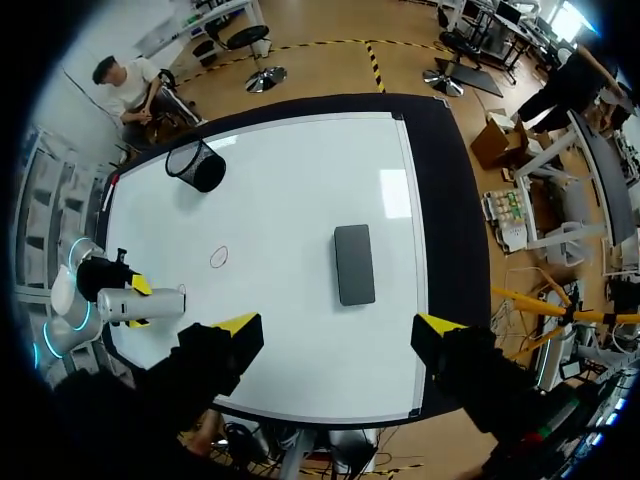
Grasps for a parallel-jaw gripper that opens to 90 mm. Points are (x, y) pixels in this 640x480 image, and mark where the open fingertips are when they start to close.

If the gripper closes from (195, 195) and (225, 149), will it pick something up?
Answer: No

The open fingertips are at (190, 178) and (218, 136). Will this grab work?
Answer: No

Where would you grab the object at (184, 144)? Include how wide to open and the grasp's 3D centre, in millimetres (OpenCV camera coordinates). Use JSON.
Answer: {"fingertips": [[184, 186], [212, 143]], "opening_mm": 90, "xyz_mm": [-237, -133, 296]}

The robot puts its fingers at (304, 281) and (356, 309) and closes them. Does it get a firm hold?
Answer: No

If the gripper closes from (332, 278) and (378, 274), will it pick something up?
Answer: Yes

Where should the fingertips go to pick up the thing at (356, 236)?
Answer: [[330, 267], [377, 262]]

